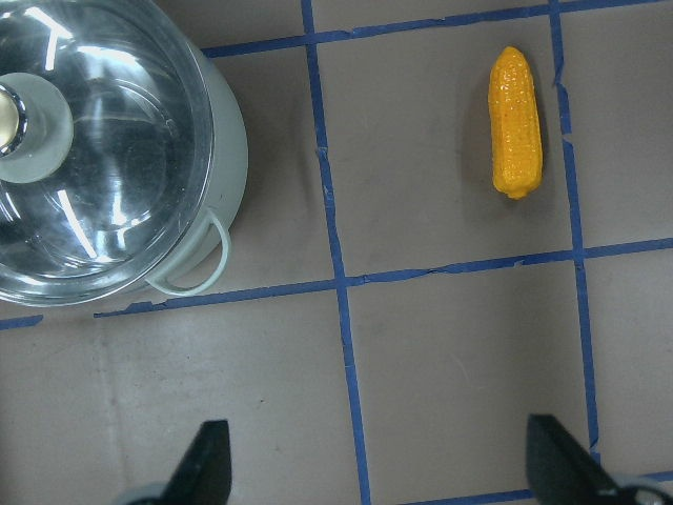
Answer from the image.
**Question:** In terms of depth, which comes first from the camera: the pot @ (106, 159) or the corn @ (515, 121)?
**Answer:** the pot

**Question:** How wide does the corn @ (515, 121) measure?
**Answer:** approximately 0.043 m

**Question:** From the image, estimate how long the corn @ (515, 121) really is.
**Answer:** approximately 0.139 m

